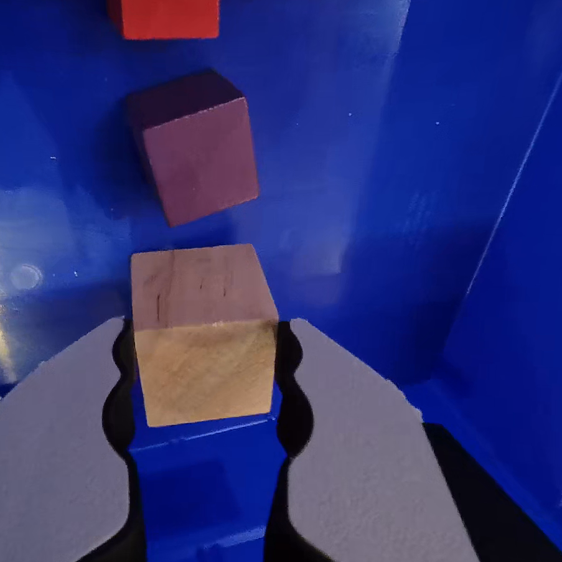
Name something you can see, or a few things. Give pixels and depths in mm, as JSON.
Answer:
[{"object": "purple cube", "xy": [193, 149], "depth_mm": 121}, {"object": "plain wooden cube", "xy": [202, 330], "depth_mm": 128}]

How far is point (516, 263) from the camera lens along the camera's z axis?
211 millimetres

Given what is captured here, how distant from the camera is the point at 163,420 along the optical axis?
0.14 metres

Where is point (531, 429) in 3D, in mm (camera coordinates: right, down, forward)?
(99, 63, 212)

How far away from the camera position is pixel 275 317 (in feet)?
0.43

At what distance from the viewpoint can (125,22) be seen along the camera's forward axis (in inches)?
4.22

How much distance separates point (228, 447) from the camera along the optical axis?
21.2 centimetres

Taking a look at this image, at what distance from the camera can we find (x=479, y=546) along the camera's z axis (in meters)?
0.07

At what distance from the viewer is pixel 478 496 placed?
0.08 metres

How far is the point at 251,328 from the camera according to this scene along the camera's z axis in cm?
13.1
